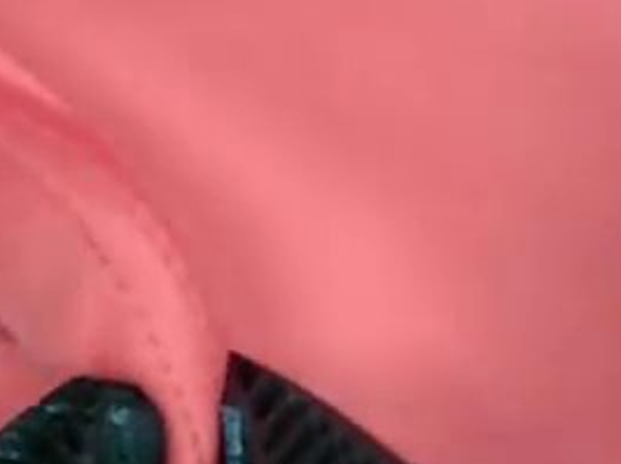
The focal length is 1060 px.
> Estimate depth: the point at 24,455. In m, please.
0.110 m
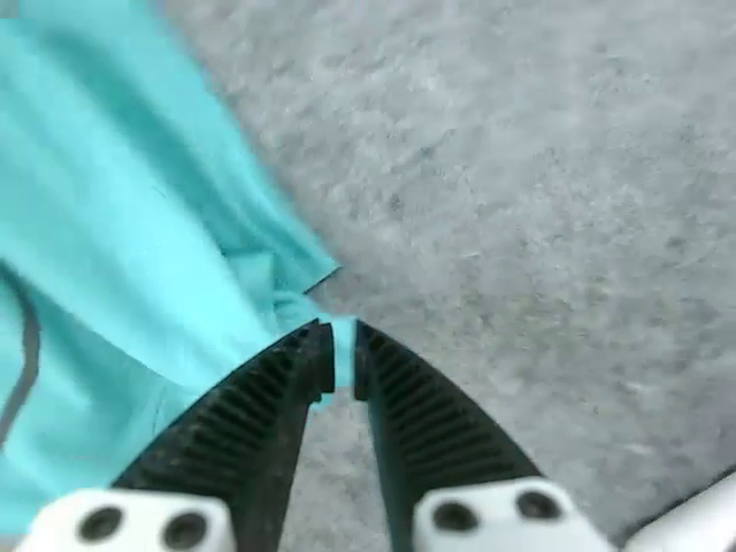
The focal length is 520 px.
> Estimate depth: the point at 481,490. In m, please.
0.079 m
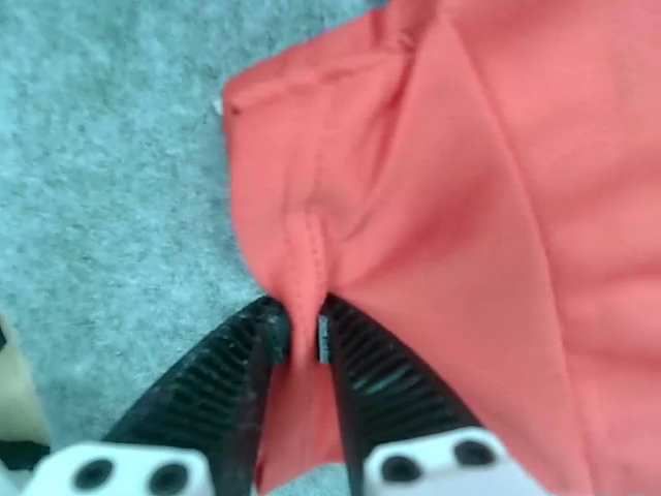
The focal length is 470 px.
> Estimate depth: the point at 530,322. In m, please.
0.120 m
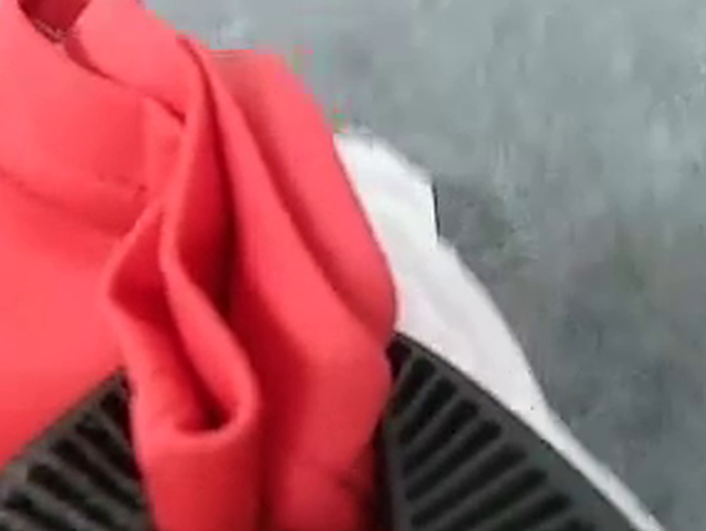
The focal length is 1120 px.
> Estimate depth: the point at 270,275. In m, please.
0.117 m
